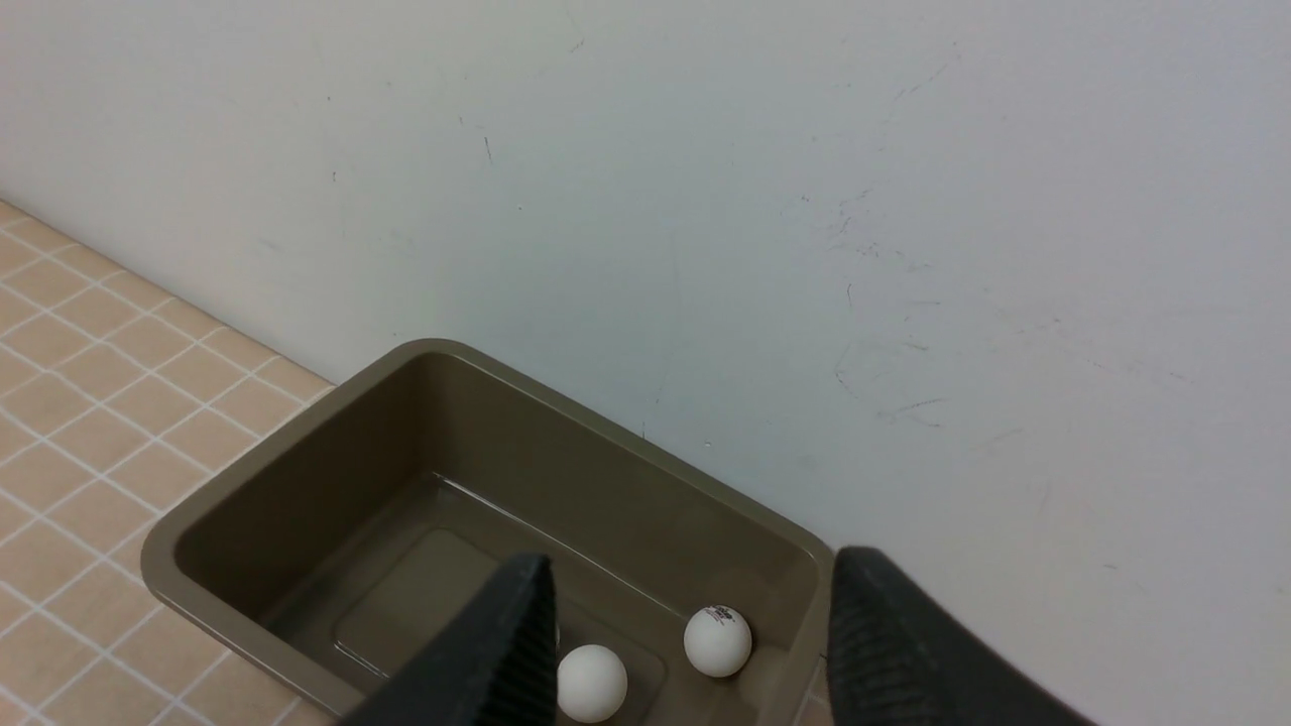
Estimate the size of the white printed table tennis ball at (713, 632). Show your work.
Real size ≈ 3.9 cm
Endpoints: (702, 609), (733, 672)
Apparent size = sqrt((733 - 702)^2 + (672 - 609)^2) = 70 px
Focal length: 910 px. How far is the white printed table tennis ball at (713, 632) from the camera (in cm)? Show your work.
Distance from the camera = focal length * real size / apparent size = 910 * 3.9 / 70 = 50.7 cm
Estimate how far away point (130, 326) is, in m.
0.647
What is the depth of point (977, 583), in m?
0.502
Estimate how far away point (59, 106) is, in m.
0.630
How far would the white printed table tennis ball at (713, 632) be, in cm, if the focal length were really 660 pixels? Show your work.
Distance from the camera = focal length * real size / apparent size = 660 * 3.9 / 70 = 36.8 cm
